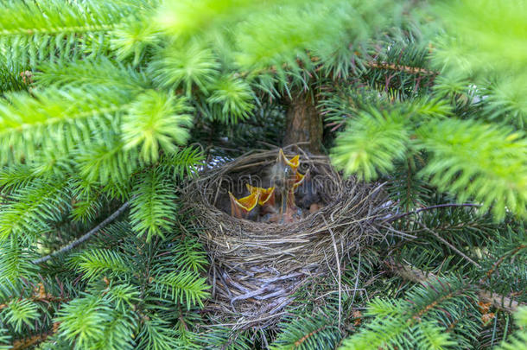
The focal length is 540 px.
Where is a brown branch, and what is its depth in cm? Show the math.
Position in the image: (424, 276)
Edges: (384, 263), (526, 304)
Apparent size = √((526 − 384)² + (304 − 263)²) = 148 px
Real size ≈ 9.8 cm
Depth = focal length × real size / apparent size = 540 × 9.8 / 148 = 35.8 cm
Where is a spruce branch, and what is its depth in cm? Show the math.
Position in the image: (84, 236)
Edges: (34, 264), (129, 206)
Apparent size = √((129 − 34)² + (264 − 206)²) = 111 px
Real size ≈ 8.2 cm
Depth = focal length × real size / apparent size = 540 × 8.2 / 111 = 39.9 cm
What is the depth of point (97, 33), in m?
0.310
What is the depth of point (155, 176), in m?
0.343
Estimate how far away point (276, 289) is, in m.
0.419
